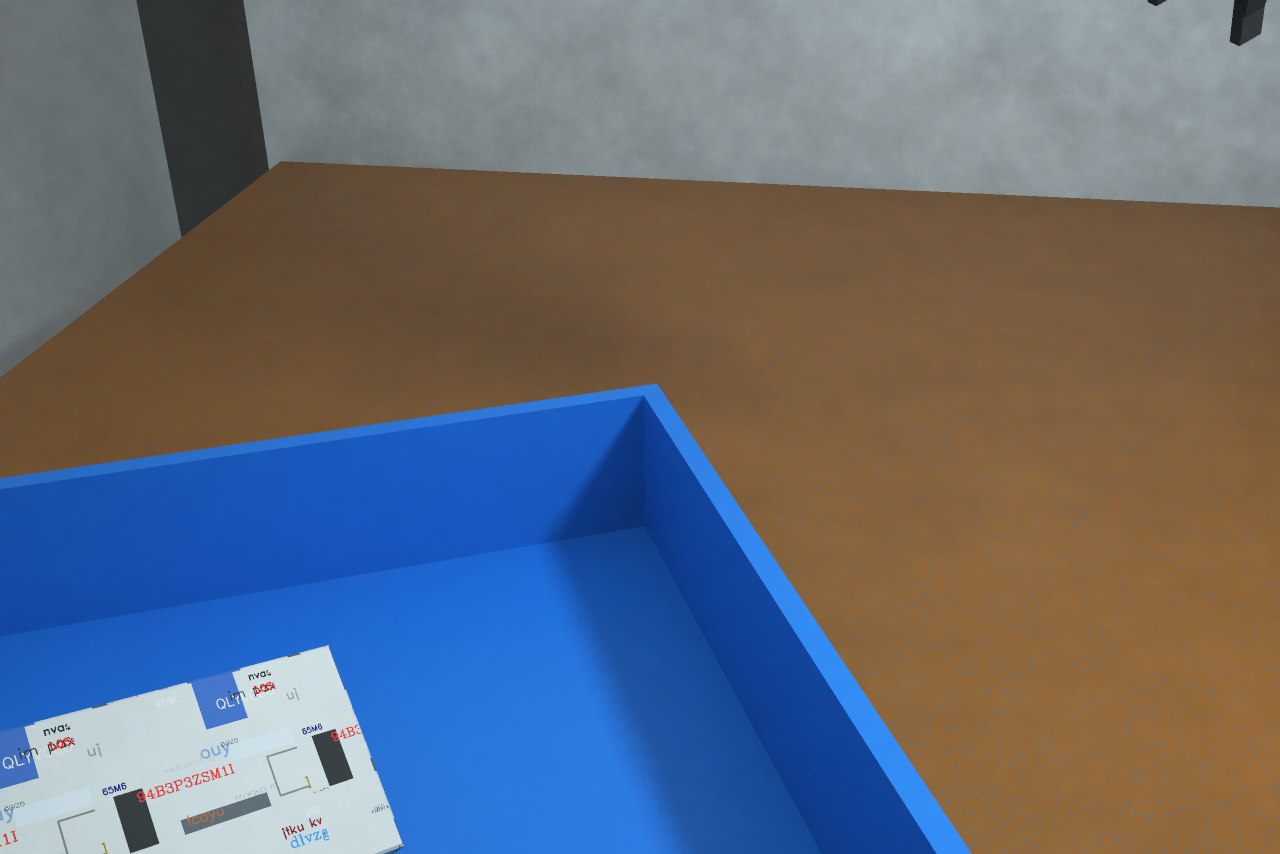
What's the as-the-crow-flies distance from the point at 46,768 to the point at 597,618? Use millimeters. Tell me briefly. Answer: 270 millimetres
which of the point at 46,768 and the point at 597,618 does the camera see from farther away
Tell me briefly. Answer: The point at 597,618, I'd say.
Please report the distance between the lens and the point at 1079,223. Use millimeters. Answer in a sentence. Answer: Its depth is about 1000 millimetres.
